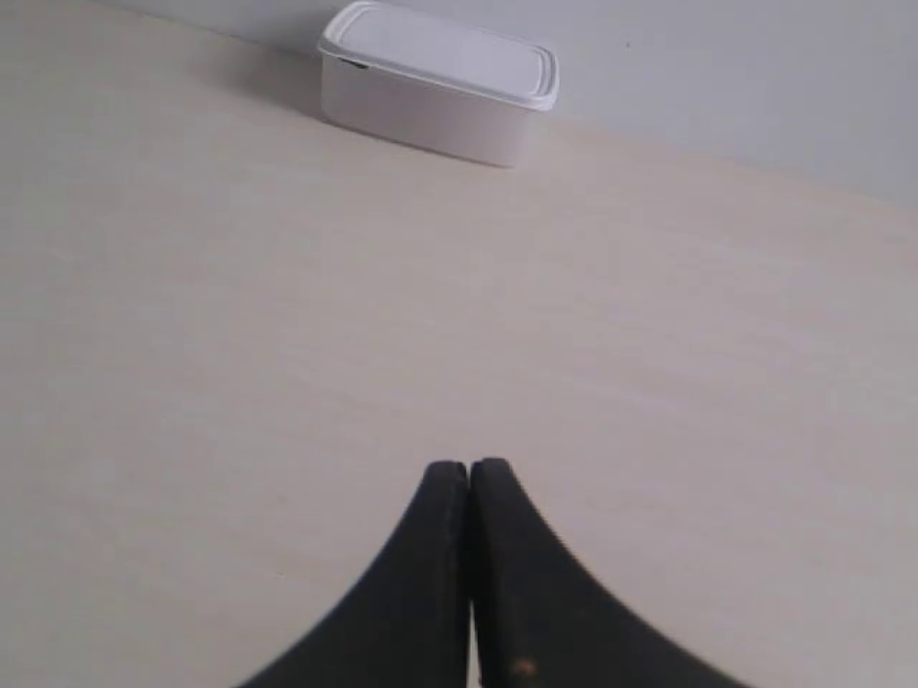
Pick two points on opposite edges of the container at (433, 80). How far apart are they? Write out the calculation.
Real size ≈ 16.8 cm
Edge pixels: (320, 53), (538, 113)
Size in the image = √((538 - 320)² + (113 - 53)²) = 226 px
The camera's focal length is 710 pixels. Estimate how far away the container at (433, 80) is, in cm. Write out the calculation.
Depth = focal length × real size / size in the image = 710 × 16.8 / 226 = 52.8 cm
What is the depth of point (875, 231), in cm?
62.3
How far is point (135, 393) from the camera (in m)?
0.323
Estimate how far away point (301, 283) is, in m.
0.406
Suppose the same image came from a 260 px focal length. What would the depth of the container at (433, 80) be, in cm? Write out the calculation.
Depth = focal length × real size / size in the image = 260 × 16.8 / 226 = 19.3 cm
